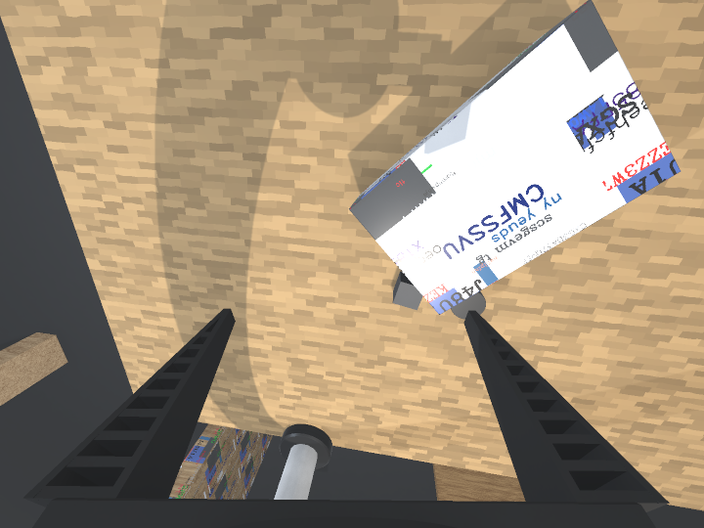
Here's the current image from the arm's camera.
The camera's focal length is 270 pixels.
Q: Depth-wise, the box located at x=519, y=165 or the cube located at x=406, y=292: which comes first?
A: The box.
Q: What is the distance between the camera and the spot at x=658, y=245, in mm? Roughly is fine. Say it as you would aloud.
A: Two hundred eighty-two millimetres.
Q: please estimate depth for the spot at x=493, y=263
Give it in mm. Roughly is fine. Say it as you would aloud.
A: Two hundred twenty-seven millimetres.
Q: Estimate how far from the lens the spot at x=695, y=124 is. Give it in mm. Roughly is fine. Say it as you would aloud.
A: Two hundred forty-one millimetres.
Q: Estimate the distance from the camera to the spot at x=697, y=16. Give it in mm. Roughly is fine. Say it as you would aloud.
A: Two hundred sixteen millimetres.
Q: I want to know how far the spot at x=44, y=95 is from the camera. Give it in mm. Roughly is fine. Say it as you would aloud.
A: Three hundred twelve millimetres.
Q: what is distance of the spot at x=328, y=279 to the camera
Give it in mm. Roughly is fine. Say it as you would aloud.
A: Three hundred fifty-one millimetres.
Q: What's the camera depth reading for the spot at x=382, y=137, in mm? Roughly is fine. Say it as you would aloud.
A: Two hundred eighty millimetres.
